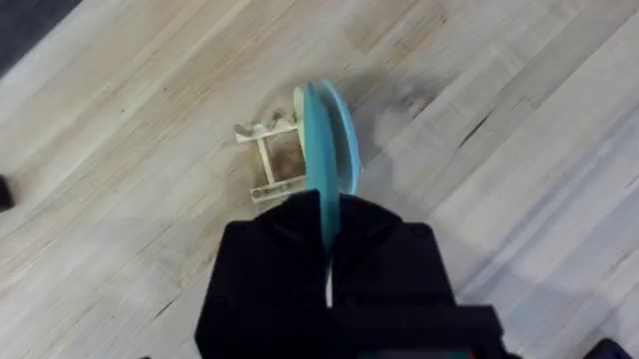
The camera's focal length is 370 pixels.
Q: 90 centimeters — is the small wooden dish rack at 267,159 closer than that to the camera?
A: yes
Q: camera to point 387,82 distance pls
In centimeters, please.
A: approx. 41.8 centimeters
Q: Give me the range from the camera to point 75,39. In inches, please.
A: approx. 16.3 inches
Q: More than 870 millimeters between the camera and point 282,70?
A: no
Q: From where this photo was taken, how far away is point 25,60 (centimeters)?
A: approx. 41.3 centimeters
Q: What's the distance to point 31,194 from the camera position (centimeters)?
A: approx. 41.1 centimeters
